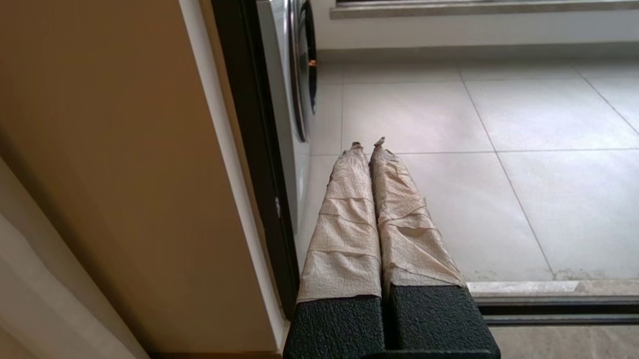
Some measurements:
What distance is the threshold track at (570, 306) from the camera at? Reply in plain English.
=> The camera is 985 mm from the threshold track at (570, 306).
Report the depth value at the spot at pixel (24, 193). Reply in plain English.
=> The depth is 538 mm.
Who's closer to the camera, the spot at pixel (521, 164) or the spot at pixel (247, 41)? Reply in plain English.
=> The spot at pixel (247, 41) is the nearer one.
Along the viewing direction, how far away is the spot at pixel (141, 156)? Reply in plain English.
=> Looks like 538 mm.
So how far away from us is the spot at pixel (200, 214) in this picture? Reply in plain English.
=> Looks like 605 mm.
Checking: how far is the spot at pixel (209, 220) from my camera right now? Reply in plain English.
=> The depth is 613 mm.
